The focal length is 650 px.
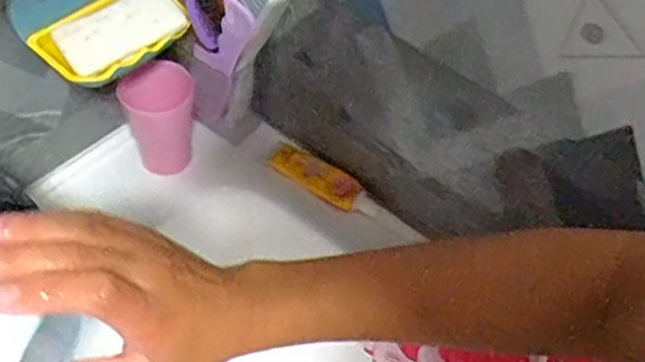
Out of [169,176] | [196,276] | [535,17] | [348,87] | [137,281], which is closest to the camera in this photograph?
[137,281]

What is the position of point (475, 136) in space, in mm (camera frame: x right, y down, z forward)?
(123, -35, 528)

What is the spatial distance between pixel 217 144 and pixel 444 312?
378 mm

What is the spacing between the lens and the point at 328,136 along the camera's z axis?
66.1cm

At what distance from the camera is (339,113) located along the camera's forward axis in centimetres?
63.1

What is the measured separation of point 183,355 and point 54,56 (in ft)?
1.000

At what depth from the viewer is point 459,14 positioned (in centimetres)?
46.7

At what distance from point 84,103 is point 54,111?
2.9 centimetres

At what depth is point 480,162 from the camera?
21.33 inches

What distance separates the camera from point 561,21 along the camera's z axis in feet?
1.368

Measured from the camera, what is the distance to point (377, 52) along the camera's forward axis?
548 millimetres

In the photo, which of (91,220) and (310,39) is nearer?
(91,220)

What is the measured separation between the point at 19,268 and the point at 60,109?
36.1cm

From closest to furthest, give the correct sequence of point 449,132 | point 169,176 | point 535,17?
point 535,17 → point 449,132 → point 169,176

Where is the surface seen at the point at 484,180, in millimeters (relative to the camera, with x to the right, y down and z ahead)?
(137, 0, 550)

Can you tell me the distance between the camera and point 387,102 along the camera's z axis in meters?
0.577

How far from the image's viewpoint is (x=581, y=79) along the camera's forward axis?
431 millimetres

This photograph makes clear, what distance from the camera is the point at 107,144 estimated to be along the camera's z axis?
0.663m

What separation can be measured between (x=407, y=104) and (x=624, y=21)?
0.674ft

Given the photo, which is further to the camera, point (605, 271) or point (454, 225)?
point (454, 225)

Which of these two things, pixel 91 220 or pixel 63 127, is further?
pixel 63 127

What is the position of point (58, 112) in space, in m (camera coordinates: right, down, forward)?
(-0.245, -0.064, 0.607)

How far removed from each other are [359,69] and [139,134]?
0.219 m
